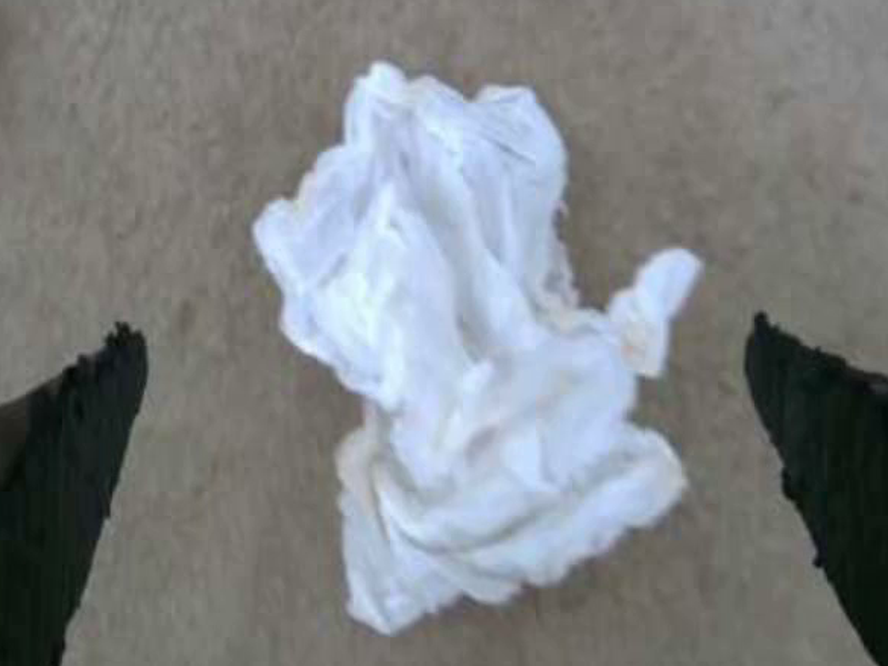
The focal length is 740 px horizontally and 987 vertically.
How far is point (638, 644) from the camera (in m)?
0.179
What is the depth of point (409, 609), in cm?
17.7
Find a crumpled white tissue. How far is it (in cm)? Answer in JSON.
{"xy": [475, 345], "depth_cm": 17.4}
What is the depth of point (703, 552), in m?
0.183
